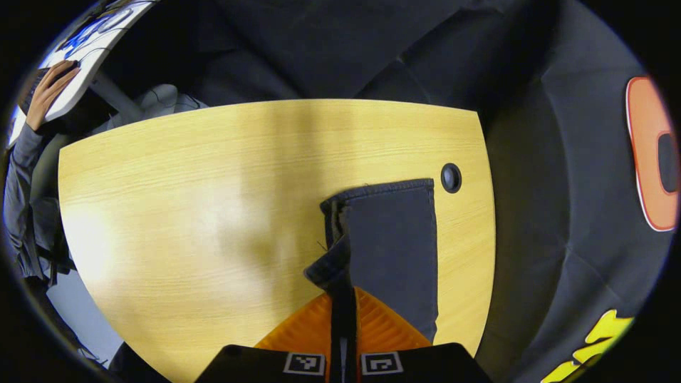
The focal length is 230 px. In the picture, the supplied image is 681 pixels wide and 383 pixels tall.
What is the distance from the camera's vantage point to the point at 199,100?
81.3cm

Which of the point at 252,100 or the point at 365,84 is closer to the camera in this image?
the point at 365,84

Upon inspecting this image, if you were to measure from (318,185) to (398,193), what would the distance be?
0.361 feet

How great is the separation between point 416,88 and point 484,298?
0.620 meters

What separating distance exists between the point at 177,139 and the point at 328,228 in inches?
8.61

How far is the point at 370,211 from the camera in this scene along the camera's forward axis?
0.943 ft

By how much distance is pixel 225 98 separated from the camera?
812 millimetres

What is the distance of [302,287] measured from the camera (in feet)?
0.841

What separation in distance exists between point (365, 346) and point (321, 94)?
76.4 cm

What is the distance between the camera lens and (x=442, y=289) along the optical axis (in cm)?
34.5

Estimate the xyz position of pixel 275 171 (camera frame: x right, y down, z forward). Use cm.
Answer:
(-7.5, -2.6, 25.5)

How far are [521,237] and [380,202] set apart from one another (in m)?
0.326

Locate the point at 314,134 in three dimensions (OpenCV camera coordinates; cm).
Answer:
(-3.2, -8.0, 27.5)

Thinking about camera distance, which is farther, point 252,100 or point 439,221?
point 252,100

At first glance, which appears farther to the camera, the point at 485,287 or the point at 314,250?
the point at 485,287

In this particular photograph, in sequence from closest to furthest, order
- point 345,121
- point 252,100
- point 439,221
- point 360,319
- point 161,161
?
point 360,319 < point 161,161 < point 345,121 < point 439,221 < point 252,100

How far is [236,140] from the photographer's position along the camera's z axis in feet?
0.783

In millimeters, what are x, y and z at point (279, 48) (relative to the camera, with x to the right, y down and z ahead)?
(-186, -491, 554)

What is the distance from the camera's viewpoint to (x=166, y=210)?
0.204m

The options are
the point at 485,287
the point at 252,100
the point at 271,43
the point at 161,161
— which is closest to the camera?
the point at 161,161

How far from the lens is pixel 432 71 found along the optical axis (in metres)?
0.475

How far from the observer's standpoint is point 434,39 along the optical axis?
40.3 centimetres

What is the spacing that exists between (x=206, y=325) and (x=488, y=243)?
52.1cm
